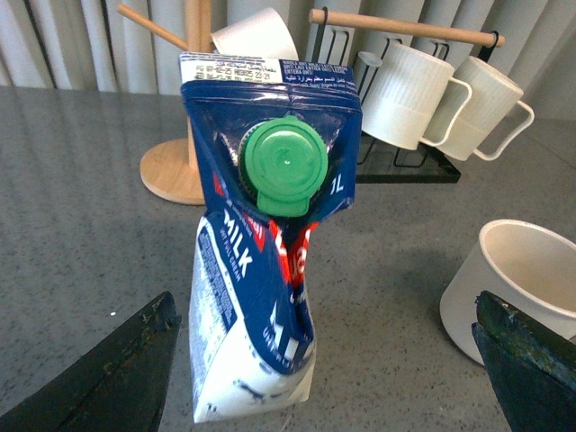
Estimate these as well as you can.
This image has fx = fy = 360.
Prompt: How far back from the lens is the milk at x=260, y=270?
Response: 0.145 m

Prompt: How far ahead of the fingertips, along the approach axis, is the cup at x=513, y=288?
Response: 0.098 m

Prompt: How far should the hand move laterally to line up with the cup at x=513, y=288?
Response: 0.135 m right

